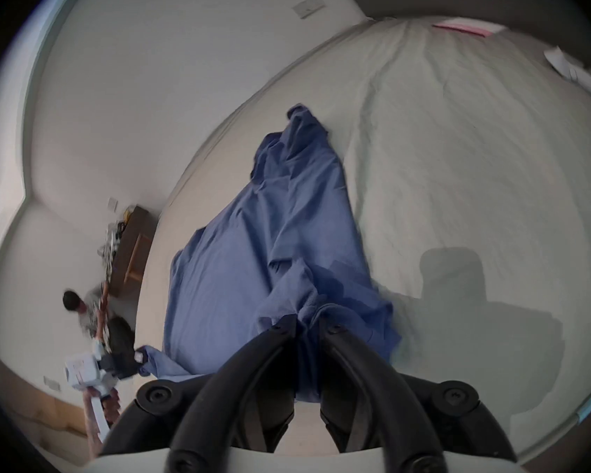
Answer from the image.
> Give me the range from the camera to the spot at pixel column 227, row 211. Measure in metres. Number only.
0.394
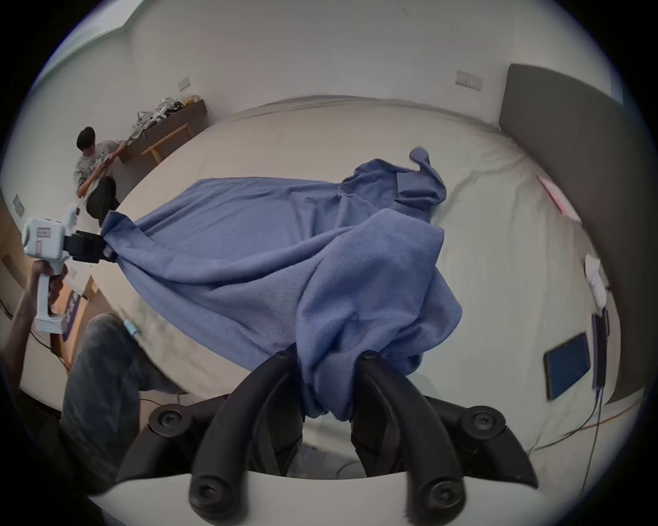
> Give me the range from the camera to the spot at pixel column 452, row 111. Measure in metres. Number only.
0.784
